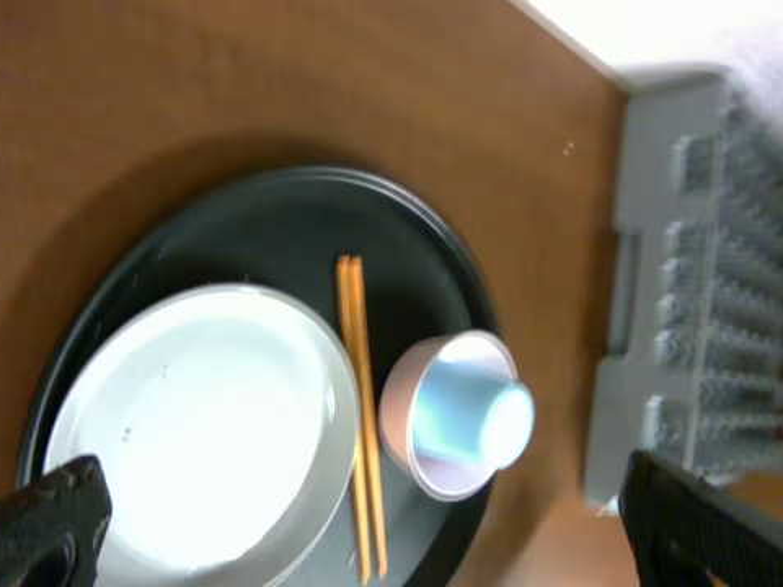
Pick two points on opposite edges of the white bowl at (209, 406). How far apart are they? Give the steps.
Physical size ≈ 18.4 cm
Opposite edges: (51, 435), (356, 435)
Apparent size = 356 - 51 = 305 px
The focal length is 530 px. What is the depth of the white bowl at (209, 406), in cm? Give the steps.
Depth = focal length * physical size / apparent size = 530 * 18.4 / 305 = 32.0 cm
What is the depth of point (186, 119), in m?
0.30
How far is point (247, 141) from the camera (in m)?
0.33
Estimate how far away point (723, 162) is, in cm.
56.2
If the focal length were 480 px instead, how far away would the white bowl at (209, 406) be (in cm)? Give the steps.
Depth = focal length * physical size / apparent size = 480 * 18.4 / 305 = 29.0 cm
